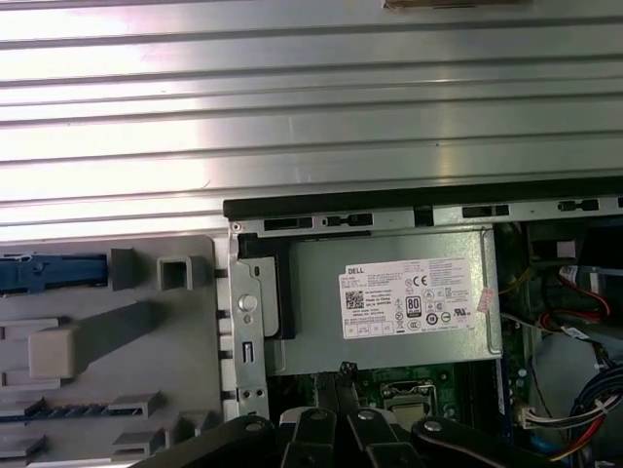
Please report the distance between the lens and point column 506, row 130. 387 mm
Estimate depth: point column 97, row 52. 379 mm
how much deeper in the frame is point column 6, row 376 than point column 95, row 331 91 mm
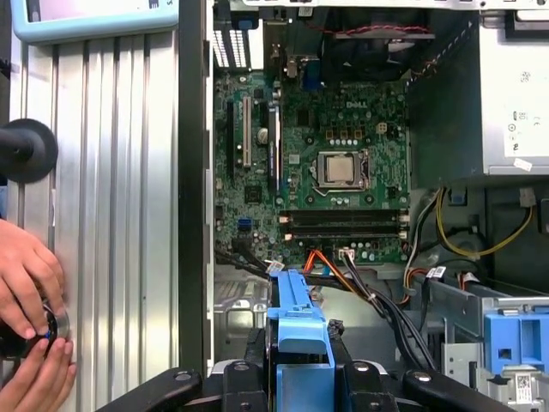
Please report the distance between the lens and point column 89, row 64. 443 mm
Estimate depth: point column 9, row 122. 446 mm
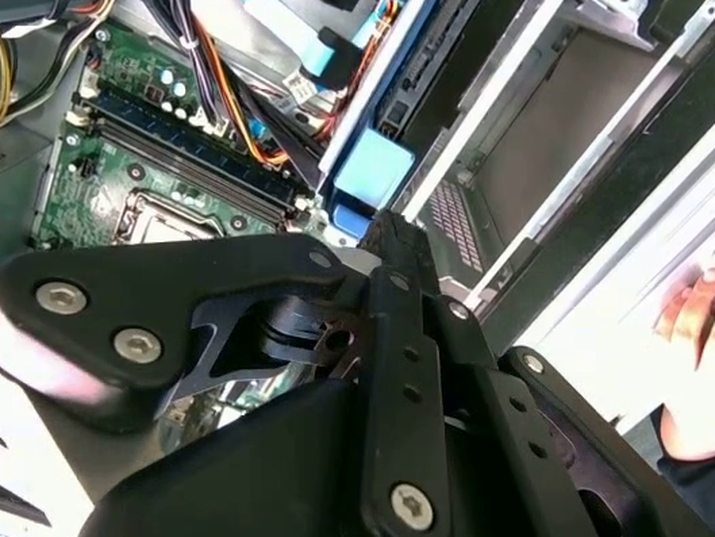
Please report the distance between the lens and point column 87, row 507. 62 mm
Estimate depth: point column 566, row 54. 303 mm
